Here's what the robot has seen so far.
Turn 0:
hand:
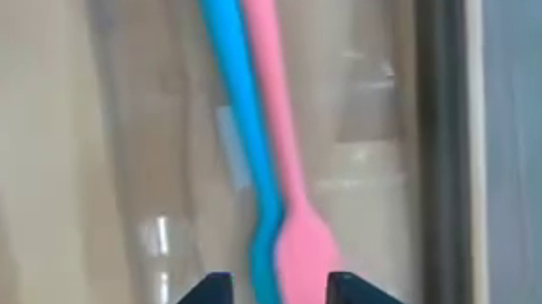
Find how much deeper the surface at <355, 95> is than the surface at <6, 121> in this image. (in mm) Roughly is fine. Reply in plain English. 53 millimeters behind.
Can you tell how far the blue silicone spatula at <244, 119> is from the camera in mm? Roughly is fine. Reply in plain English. Around 313 millimeters.
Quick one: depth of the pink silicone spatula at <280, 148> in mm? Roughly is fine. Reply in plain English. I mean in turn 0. The depth is 317 millimeters.
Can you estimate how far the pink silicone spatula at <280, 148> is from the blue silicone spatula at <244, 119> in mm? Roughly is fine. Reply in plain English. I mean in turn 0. Best guess: 23 millimeters.
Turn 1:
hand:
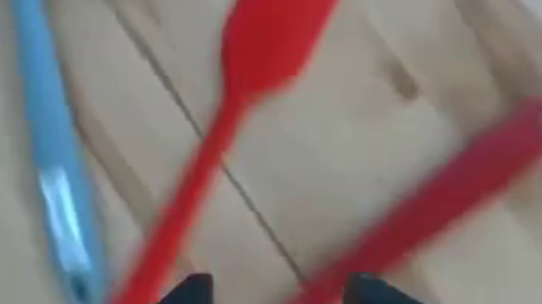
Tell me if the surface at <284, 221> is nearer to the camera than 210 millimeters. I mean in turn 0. no
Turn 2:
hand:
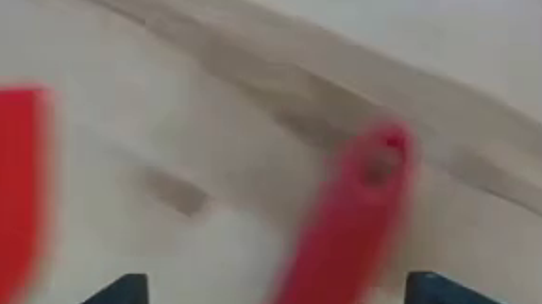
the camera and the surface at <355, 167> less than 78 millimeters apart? no
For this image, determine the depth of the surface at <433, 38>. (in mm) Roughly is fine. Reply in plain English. Approximately 174 millimeters.
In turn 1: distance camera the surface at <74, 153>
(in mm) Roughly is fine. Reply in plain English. It's 255 millimeters away.
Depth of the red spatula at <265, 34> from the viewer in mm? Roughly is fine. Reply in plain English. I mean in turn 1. Somewhere near 266 millimeters.
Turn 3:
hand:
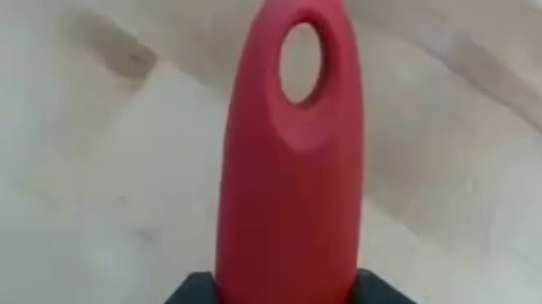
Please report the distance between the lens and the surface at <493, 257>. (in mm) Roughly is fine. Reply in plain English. Roughly 150 millimeters.
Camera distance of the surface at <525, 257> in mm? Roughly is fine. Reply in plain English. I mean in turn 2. Its depth is about 165 millimeters.
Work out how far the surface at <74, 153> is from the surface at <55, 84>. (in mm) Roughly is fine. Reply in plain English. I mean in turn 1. Straight line: 31 millimeters.
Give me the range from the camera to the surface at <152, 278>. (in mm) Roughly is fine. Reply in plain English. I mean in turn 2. It's 175 millimeters away.
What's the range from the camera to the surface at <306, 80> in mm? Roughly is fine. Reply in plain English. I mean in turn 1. It's 267 millimeters away.
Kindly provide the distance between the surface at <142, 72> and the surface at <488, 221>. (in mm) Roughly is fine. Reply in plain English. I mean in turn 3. My estimate is 88 millimeters.
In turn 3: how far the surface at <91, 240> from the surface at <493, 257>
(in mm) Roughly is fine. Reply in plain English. Around 96 millimeters.
